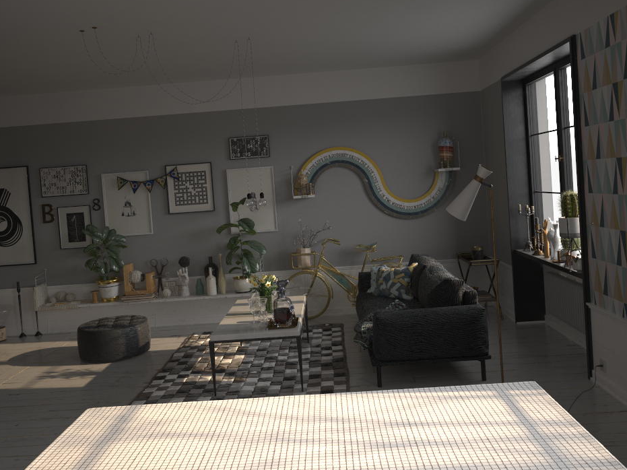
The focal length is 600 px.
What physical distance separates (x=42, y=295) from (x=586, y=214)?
20.1 feet

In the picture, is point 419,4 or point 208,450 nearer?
point 208,450

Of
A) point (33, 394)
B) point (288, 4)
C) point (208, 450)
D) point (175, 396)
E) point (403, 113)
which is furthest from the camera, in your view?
point (403, 113)

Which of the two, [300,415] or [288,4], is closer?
[300,415]

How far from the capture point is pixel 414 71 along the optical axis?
282 inches

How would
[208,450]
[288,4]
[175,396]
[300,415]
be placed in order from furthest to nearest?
[175,396] > [288,4] > [300,415] > [208,450]

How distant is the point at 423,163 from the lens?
7.27 m

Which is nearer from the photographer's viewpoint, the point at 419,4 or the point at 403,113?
the point at 419,4

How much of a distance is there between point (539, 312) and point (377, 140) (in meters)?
2.70

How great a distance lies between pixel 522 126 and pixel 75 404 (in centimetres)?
502

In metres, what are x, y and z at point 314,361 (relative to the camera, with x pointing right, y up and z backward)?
(0.01, -1.16, -5.55)

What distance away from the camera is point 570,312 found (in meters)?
5.47

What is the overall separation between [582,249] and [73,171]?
582 centimetres

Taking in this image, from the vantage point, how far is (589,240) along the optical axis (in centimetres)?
451

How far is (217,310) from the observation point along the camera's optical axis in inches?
295

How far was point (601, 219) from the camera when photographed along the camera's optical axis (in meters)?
4.29

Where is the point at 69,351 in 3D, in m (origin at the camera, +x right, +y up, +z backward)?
(-2.69, -1.28, -6.61)

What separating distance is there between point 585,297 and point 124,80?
17.5 feet

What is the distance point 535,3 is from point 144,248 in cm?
516

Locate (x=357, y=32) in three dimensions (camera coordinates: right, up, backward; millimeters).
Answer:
(408, 1854, -5373)

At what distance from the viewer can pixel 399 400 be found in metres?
2.38

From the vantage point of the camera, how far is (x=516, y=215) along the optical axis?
20.8ft

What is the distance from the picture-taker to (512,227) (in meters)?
6.34
